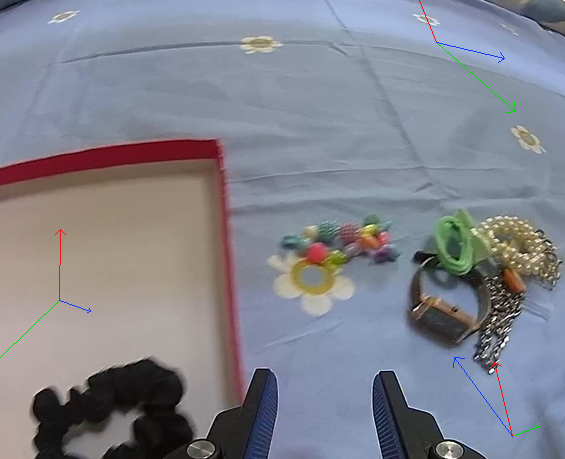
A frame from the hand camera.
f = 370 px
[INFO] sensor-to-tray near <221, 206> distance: 230mm
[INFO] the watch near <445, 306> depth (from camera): 191mm
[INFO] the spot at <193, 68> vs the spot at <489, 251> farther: the spot at <193, 68>
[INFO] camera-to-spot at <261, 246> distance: 228mm
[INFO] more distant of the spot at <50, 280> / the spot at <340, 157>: the spot at <340, 157>
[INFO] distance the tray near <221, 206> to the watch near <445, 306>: 148mm
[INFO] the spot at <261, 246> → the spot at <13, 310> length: 167mm
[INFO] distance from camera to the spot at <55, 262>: 206mm
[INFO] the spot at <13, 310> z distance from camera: 182mm
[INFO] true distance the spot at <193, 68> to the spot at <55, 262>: 235mm
